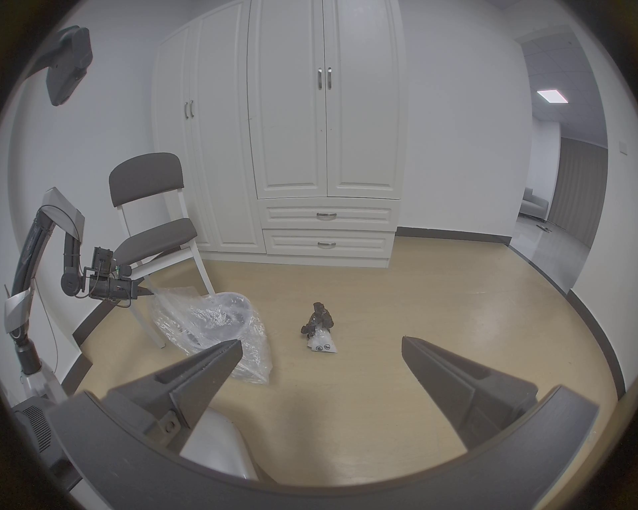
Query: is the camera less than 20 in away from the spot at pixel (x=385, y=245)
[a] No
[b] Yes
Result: [a]
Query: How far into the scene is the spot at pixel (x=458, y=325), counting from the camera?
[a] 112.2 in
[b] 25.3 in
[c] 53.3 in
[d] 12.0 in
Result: [b]
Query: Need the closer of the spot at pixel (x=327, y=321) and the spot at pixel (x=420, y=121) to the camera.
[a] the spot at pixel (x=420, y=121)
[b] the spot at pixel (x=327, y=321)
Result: [b]
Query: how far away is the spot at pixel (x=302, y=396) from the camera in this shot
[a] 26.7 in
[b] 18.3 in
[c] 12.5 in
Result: [b]
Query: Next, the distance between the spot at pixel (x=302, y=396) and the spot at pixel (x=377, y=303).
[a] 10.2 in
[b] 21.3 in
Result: [b]
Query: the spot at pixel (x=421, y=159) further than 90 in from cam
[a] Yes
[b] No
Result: [b]
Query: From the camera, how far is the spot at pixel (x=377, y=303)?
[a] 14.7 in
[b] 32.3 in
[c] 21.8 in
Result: [b]
